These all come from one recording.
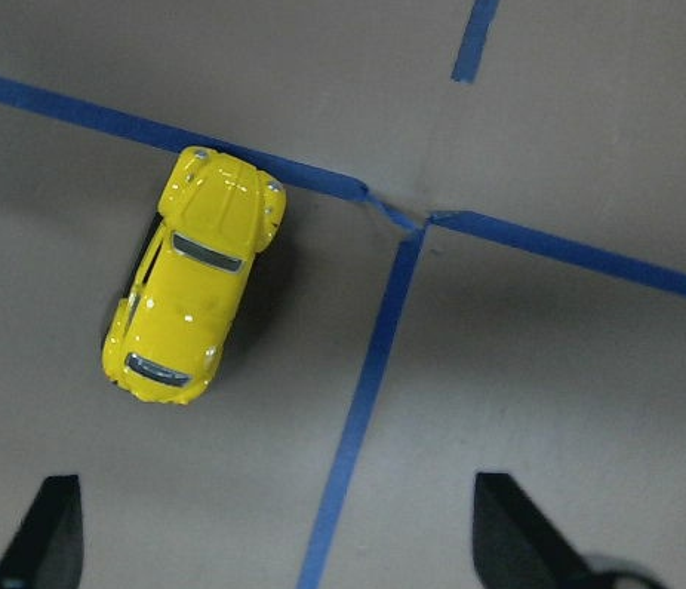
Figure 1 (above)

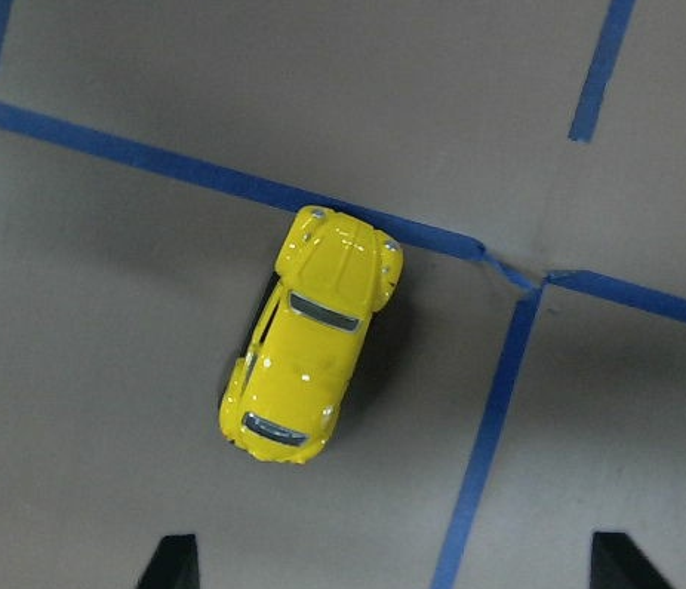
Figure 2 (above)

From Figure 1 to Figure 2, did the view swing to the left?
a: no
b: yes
b
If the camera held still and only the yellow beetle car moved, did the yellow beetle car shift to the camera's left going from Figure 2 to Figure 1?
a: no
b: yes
b
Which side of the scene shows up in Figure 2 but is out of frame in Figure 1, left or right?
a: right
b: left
b
